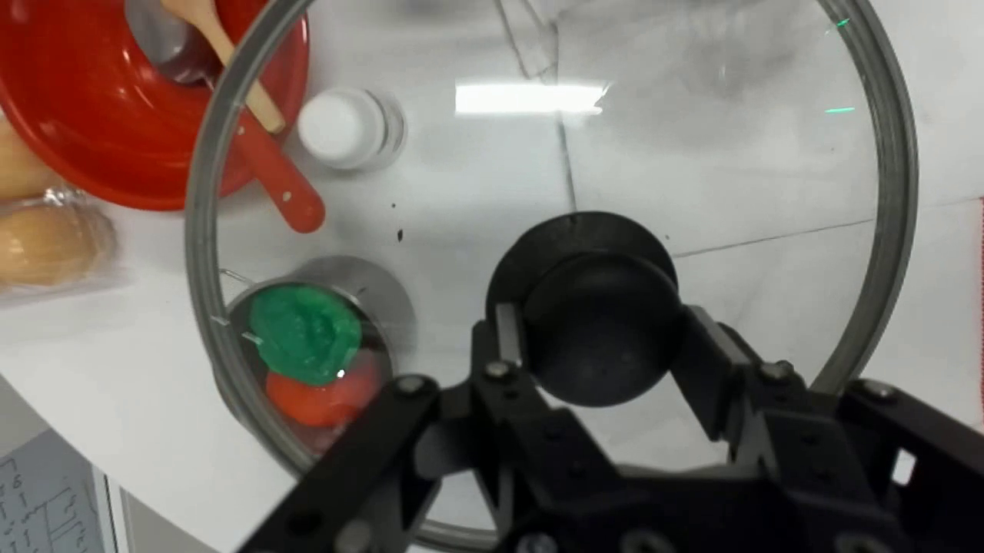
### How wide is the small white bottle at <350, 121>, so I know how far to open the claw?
3.8 cm

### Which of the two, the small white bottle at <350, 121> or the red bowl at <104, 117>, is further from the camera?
the red bowl

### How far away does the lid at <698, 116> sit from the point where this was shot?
30.5 cm

